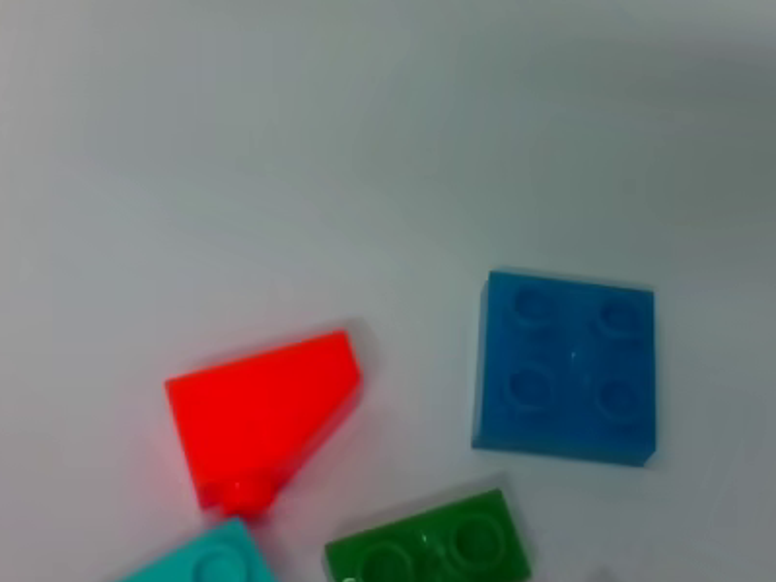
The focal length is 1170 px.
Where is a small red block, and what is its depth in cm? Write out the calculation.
Position in the image: (259, 413)
Edge pixels: (185, 454), (349, 407)
Size in pixels = sqrt((349 - 185)^2 + (454 - 407)^2) = 171 px
Actual size: about 2.7 cm
Distance = focal length * actual size / size in pixels = 1170 * 2.7 / 171 = 18.5 cm
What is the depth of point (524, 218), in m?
0.226
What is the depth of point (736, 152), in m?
0.239
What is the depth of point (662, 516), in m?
0.204
